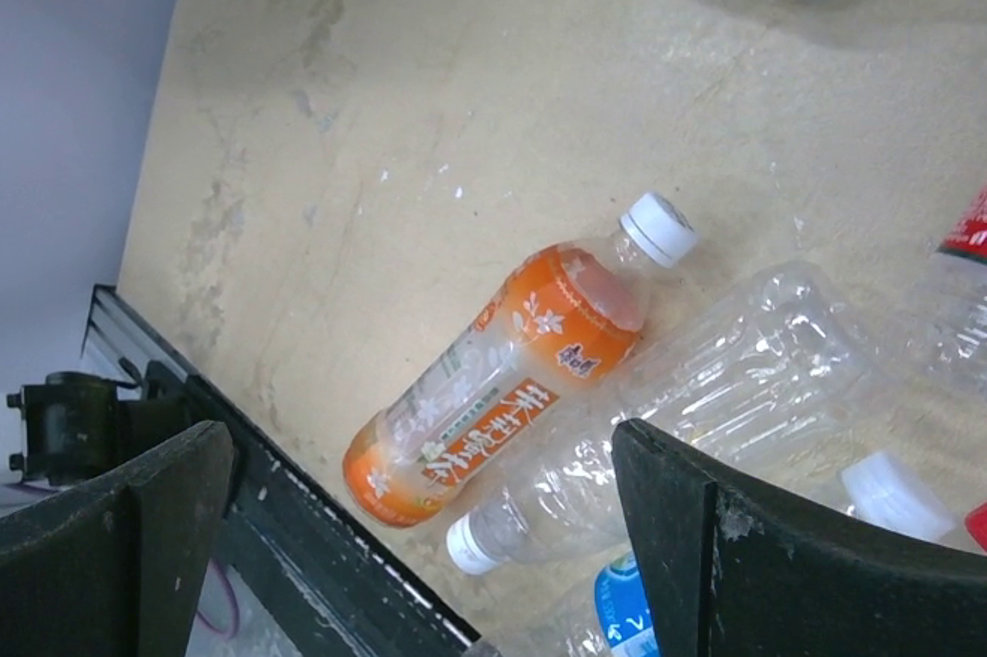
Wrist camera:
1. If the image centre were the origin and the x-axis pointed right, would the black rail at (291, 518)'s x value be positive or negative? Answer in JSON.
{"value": "negative"}
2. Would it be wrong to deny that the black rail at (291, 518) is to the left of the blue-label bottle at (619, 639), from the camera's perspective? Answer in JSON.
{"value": "yes"}
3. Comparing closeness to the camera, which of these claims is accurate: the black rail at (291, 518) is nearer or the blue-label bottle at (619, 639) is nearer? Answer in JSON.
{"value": "the blue-label bottle is nearer"}
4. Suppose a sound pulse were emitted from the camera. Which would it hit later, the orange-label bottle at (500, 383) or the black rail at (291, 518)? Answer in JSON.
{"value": "the black rail"}
